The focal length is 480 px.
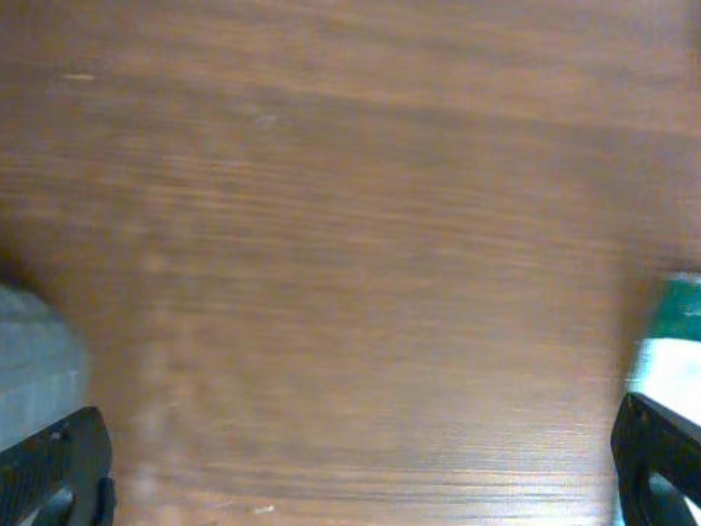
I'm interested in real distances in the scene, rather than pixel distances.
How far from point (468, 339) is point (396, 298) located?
55mm

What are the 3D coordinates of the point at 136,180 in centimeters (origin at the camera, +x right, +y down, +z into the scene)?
(-14.3, -5.5, 31.5)

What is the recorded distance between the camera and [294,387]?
0.310 m

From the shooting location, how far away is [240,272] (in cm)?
31.4

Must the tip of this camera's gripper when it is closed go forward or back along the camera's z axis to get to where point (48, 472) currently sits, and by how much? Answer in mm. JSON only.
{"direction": "back", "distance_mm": 19}

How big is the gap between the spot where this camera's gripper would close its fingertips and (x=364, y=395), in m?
0.223

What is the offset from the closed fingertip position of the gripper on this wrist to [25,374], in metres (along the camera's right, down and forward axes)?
(-0.147, 0.017, 0.118)

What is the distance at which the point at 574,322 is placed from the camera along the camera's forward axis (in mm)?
323

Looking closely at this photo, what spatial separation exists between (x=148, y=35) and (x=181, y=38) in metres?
0.023

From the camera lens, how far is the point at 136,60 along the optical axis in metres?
0.321

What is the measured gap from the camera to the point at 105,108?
31.8 cm

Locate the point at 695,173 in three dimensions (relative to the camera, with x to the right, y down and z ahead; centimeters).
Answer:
(24.6, -6.4, 33.5)

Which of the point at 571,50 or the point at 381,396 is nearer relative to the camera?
the point at 381,396

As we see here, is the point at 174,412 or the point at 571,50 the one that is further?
the point at 571,50

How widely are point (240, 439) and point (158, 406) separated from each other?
2.23 inches

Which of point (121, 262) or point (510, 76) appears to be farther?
point (510, 76)

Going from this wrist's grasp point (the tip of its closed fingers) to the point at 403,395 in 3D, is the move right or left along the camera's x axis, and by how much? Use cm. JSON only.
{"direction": "right", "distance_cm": 3.6}

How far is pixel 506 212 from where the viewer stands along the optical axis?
0.326 metres

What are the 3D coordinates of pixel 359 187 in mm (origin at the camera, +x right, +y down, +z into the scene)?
(6, -51, 322)

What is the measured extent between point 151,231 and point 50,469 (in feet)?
0.841

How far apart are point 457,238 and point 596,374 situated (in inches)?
5.20

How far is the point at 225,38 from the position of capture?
326 mm

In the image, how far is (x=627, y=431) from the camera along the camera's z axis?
0.083 meters

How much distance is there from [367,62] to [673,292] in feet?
0.876

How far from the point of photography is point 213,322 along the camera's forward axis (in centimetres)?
31.0
